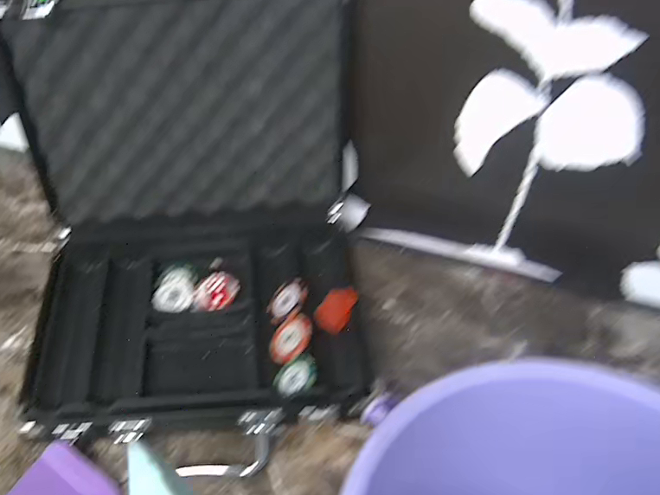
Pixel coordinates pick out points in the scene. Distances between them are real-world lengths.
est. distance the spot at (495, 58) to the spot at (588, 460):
30.9 centimeters.
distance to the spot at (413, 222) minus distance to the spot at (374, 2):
13.3 centimeters.
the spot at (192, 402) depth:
44.1 centimeters.
